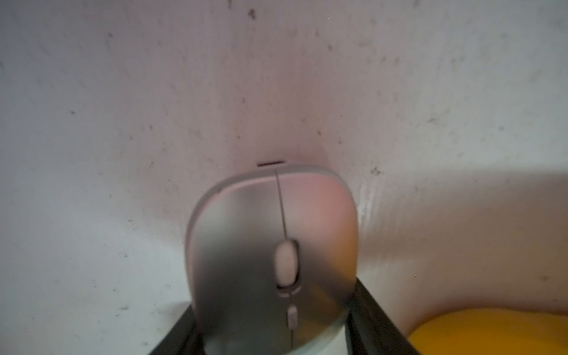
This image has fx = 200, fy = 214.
What is the lateral distance, with direction, from the gripper tips to the silver mouse located at (293, 296), in millimeters? Tell me briefly.
About 3 mm right, I think.
